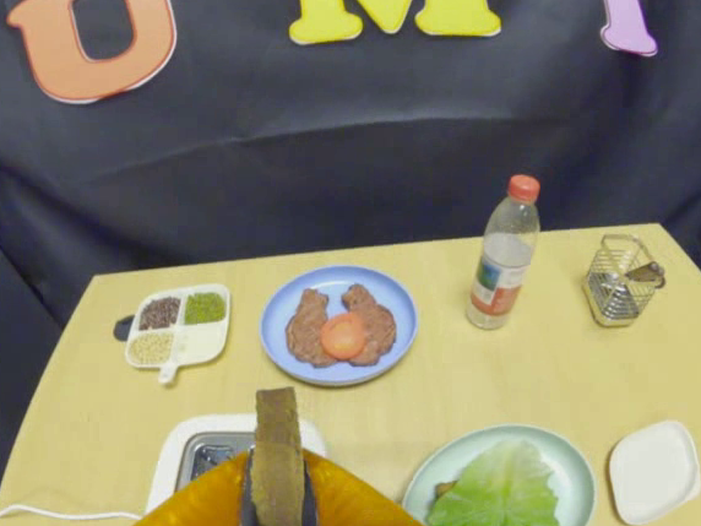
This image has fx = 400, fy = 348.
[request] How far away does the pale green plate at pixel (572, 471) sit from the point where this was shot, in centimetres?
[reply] 31.0 centimetres
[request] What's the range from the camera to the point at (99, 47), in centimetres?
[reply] 45.1 centimetres
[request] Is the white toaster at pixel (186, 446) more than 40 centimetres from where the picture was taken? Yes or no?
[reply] no
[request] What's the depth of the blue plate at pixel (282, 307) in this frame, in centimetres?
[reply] 53.8 centimetres
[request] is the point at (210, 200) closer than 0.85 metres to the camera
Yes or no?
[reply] yes
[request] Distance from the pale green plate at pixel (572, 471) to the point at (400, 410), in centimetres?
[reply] 22.5 centimetres
